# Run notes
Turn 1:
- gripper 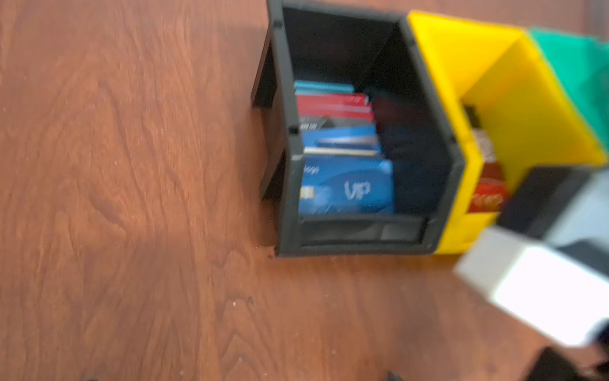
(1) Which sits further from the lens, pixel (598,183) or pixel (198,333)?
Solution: pixel (198,333)
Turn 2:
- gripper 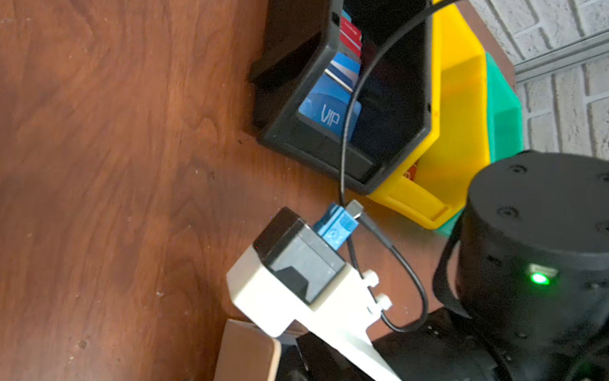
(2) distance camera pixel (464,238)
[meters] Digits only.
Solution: 0.161
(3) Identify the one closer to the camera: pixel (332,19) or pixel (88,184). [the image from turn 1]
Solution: pixel (88,184)
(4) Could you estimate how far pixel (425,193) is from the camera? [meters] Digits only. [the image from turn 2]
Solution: 0.328
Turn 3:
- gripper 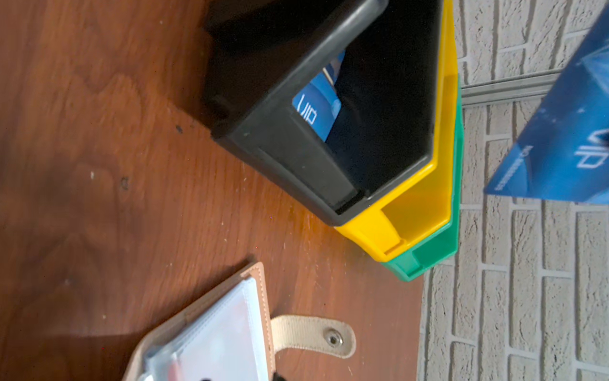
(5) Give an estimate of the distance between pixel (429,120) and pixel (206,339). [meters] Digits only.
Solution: 0.165
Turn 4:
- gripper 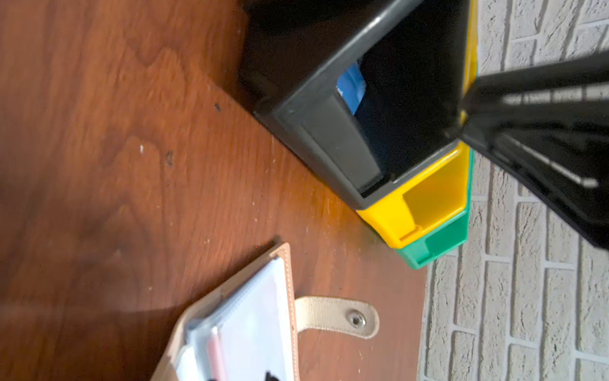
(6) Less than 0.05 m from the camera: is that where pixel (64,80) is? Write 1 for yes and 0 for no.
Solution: 0
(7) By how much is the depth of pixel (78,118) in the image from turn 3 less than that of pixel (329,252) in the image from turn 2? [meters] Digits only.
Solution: 0.048
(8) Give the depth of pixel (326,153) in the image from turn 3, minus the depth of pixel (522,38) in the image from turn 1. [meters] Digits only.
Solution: -0.168
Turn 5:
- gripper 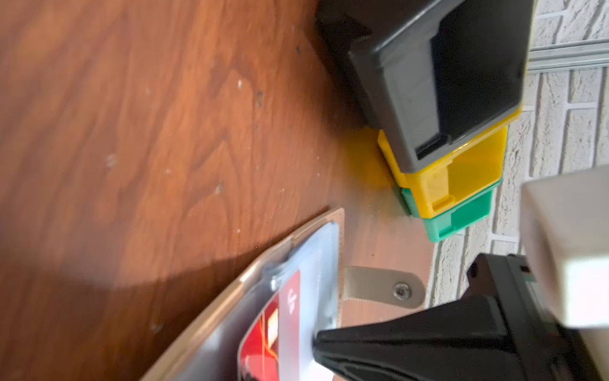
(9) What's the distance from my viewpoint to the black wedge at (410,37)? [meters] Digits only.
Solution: 0.123
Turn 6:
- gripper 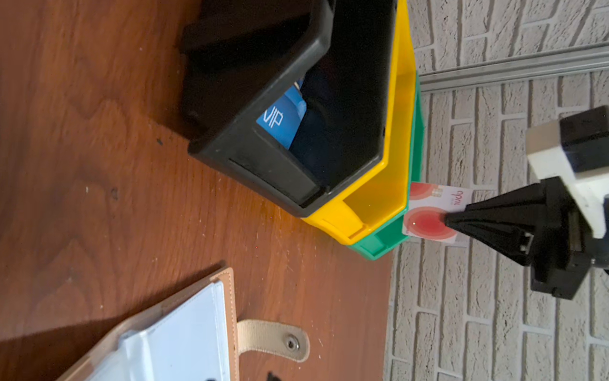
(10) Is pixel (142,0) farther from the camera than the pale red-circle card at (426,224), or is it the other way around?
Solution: pale red-circle card at (426,224)
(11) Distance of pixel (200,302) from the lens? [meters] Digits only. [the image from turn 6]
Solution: 0.164
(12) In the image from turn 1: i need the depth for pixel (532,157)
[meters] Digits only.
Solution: 0.315
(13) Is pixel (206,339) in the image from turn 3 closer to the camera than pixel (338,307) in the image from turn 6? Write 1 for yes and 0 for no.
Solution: 1
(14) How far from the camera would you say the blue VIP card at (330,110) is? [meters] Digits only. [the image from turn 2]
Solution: 0.282
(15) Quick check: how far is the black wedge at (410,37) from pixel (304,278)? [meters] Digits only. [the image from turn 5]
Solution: 0.098
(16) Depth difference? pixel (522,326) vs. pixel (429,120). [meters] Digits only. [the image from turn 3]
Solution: 0.518
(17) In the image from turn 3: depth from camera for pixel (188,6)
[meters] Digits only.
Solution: 0.140
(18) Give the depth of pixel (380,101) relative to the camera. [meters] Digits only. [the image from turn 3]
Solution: 0.221
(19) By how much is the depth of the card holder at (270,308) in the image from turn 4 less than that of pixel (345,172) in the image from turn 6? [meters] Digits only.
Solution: 0.066
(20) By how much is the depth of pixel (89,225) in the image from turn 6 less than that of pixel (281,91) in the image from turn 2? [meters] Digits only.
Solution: 0.101
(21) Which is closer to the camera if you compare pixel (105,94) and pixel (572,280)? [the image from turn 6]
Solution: pixel (105,94)
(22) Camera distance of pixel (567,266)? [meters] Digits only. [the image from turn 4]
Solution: 0.732
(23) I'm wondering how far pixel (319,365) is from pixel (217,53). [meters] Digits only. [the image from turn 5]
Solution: 0.151
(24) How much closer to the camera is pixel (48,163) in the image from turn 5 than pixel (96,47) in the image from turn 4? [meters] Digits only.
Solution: 0.034
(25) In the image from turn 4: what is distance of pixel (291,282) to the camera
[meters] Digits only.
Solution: 0.193
